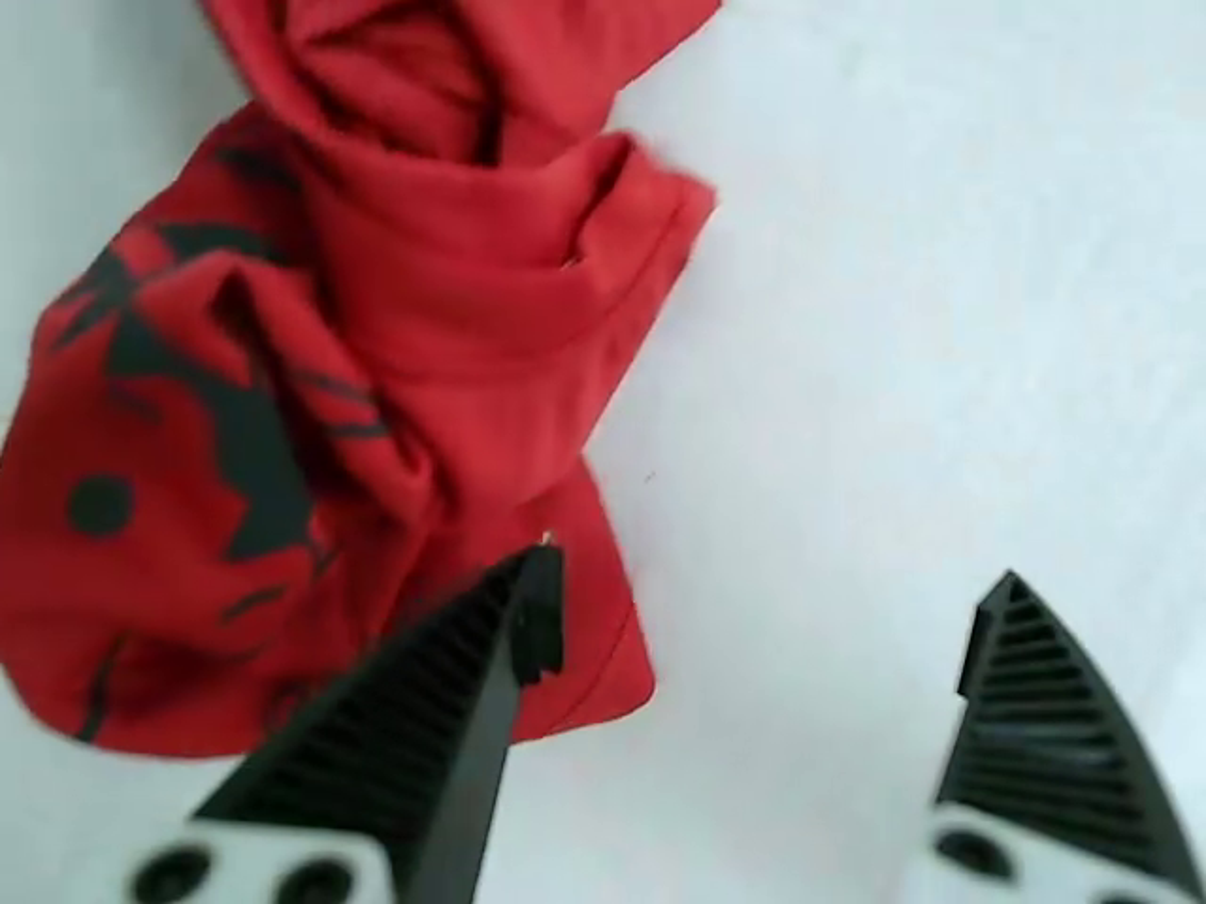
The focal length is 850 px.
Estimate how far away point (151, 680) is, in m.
0.146
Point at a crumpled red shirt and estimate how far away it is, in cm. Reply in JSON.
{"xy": [377, 341], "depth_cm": 13.8}
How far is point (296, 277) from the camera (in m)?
0.139
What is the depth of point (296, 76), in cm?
14.8
